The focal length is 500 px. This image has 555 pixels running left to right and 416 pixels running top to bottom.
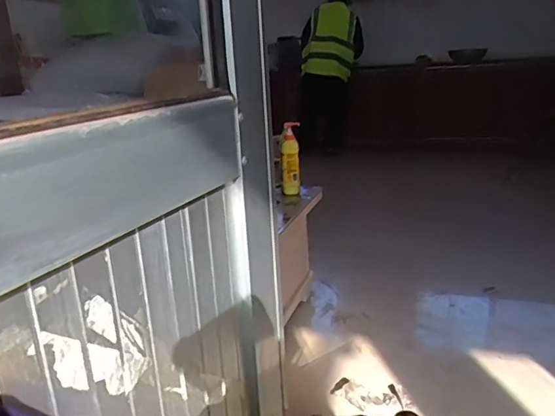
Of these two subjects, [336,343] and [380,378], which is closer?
[380,378]

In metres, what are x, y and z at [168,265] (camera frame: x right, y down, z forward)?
(-0.085, 0.044, 0.383)

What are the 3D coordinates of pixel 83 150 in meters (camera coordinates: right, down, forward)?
(-0.114, -0.034, 0.287)

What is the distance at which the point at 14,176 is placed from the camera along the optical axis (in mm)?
246

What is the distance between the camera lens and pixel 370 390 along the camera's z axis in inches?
56.42

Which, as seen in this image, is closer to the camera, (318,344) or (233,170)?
(233,170)

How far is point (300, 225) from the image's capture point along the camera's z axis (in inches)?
75.64

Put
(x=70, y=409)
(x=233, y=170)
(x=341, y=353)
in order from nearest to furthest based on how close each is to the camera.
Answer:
(x=70, y=409) < (x=233, y=170) < (x=341, y=353)

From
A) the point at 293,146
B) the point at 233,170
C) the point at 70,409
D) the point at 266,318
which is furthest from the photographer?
the point at 293,146

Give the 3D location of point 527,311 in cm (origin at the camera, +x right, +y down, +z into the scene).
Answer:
(86.2, 35.5, 174.4)

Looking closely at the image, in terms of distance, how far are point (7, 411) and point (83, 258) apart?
0.305 feet

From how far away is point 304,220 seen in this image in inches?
75.90

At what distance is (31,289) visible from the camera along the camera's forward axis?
0.882ft

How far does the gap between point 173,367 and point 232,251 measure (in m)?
0.12

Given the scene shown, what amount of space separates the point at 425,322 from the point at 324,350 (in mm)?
468

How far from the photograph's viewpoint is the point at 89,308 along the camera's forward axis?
0.31 m

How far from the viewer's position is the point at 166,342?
15.35 inches

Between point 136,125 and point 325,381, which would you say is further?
point 325,381

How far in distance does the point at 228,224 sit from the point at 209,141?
0.09 m

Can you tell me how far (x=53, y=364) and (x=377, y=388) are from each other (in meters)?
1.31

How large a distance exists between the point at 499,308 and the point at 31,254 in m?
1.81

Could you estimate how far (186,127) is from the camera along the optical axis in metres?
0.38

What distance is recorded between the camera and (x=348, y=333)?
1795 millimetres
